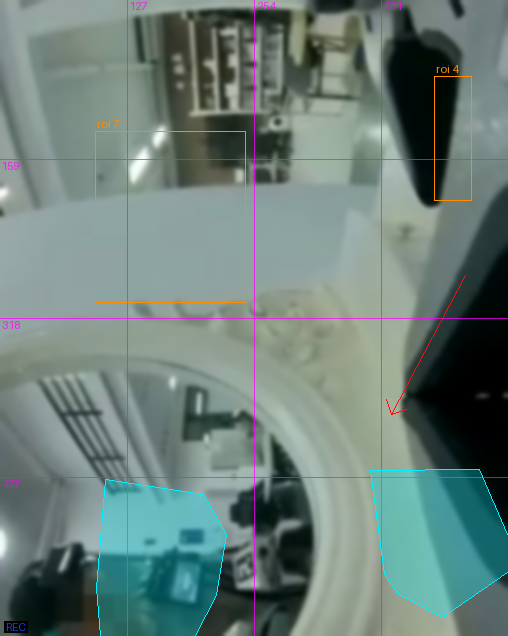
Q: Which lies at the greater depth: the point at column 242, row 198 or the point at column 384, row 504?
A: The point at column 242, row 198.
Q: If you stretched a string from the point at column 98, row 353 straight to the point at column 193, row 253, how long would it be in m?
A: Approx. 0.341 metres.
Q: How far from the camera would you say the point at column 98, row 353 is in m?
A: Approx. 0.482 metres.
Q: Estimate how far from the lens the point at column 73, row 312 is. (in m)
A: Approx. 0.587 metres.
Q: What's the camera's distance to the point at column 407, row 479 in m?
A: Approx. 0.319 metres.
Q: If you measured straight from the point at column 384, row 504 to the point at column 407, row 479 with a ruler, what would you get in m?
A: Approx. 0.040 metres.
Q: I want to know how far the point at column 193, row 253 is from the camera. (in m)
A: Approx. 0.750 metres.
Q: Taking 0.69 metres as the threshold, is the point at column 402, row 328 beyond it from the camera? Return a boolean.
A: False
